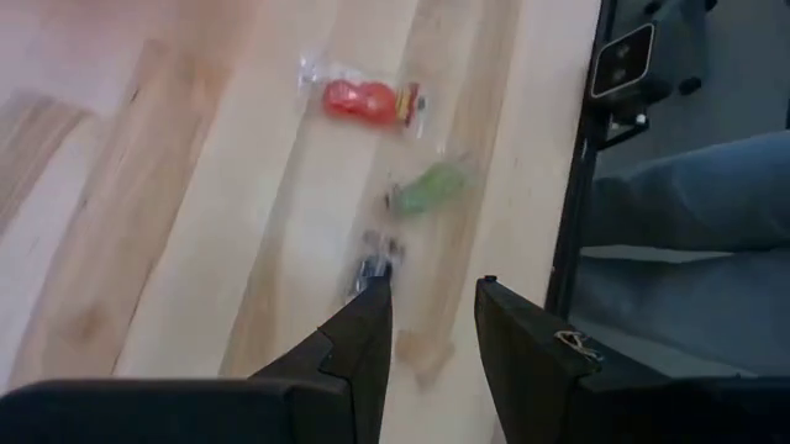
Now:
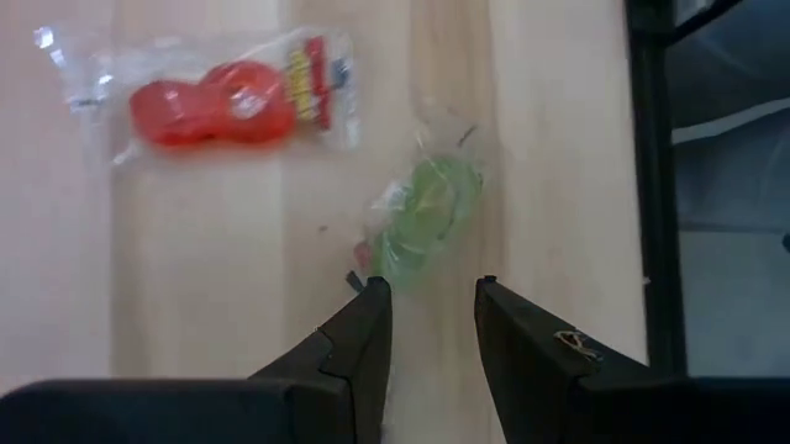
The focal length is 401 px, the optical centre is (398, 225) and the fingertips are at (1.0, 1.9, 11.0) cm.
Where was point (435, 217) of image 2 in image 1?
[435, 190]
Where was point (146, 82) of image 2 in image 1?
[336, 78]
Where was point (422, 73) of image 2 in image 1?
[458, 117]
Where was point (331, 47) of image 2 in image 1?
[421, 89]
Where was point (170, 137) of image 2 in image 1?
[337, 106]
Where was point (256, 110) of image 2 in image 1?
[378, 107]
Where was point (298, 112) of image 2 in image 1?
[398, 114]
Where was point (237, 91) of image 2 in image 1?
[372, 96]
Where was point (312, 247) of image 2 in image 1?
[379, 180]
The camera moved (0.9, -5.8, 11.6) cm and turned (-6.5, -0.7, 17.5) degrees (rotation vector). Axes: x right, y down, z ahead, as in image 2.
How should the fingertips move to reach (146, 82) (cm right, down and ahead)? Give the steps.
In image 1: (336, 78)
Lens distortion: small
With the camera's turn undone = (336, 78) rotated by (6.5, 0.7, -17.5) degrees = (288, 52)
Disparity in x = 288 − 146 = 142 px
Pixels from centre = 288 − 398 = -110 px
Depth = (focal length × move right − pixels from centre × move ahead) / disparity = (401 × 0.9 − (-110) × 11.6) / 142 = (360.9 − (-1276)) / 142 = 1636.9 / 142 = 11.5 cm
Right of the camera = (x − centre x) × depth / focal length = (146 − 398) × 11.5 / 401 = -7.2 cm
Down from the camera = (y − centre y) × depth / focal length = (82 − 225) × 11.5 / 401 = -4.1 cm
Offset = (right, down, depth) − fingertips = (-7.2, -4.1, 11.5) − (1.0, 1.9, 11.0) = (-8.2, -6.0, 0.5) cm
Is that point where the fingertips would close? no
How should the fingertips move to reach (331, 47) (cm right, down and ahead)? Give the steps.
In image 1: (421, 89)
Lens distortion: small
With the camera's turn undone = (421, 89) rotated by (6.5, 0.7, -17.5) degrees = (376, 35)
Disparity in x = 376 − 331 = 45 px
Pixels from centre = 376 − 398 = -22 px
Depth = (focal length × move right − pixels from centre × move ahead) / disparity = (401 × 0.9 − (-22) × 11.6) / 45 = (360.9 − (-255.2)) / 45 = 616.1 / 45 = 13.7 cm
Right of the camera = (x − centre x) × depth / focal length = (331 − 398) × 13.7 / 401 = -2.3 cm
Down from the camera = (y − centre y) × depth / focal length = (47 − 225) × 13.7 / 401 = -6.1 cm
Offset = (right, down, depth) − fingertips = (-2.3, -6.1, 13.7) − (1.0, 1.9, 11.0) = (-3.3, -8.0, 2.7) cm
Is that point where the fingertips would close? no
